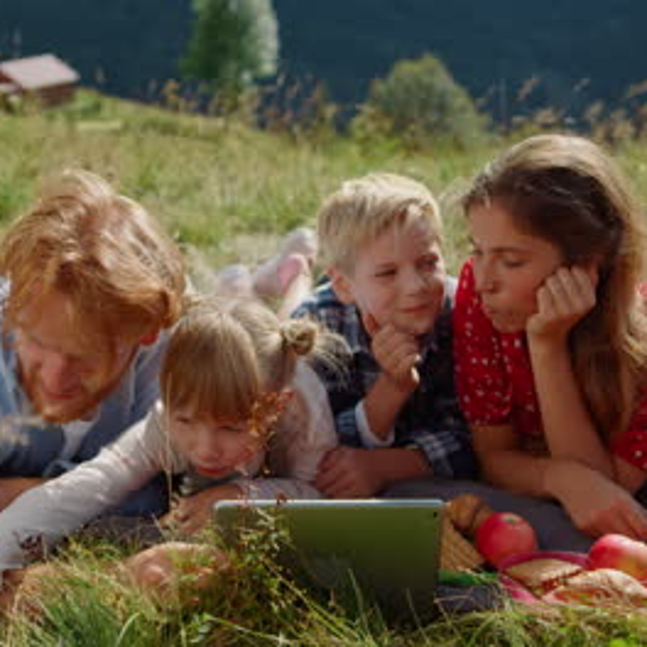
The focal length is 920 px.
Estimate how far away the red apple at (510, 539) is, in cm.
262.3
